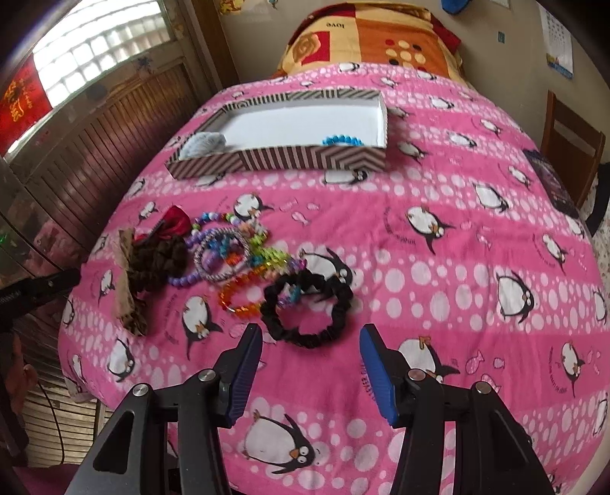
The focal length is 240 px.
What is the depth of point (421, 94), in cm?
34.8
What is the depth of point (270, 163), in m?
0.271
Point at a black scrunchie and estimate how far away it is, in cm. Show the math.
Position in the image: (329, 288)
Endpoints: (264, 297), (345, 318)
Apparent size = √((345 - 264)² + (318 - 297)²) = 84 px
Real size ≈ 6.1 cm
Depth = focal length · real size / apparent size = 240 · 6.1 / 84 = 17.4 cm
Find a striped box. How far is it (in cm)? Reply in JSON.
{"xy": [314, 157], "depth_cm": 25.1}
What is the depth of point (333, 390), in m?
0.147
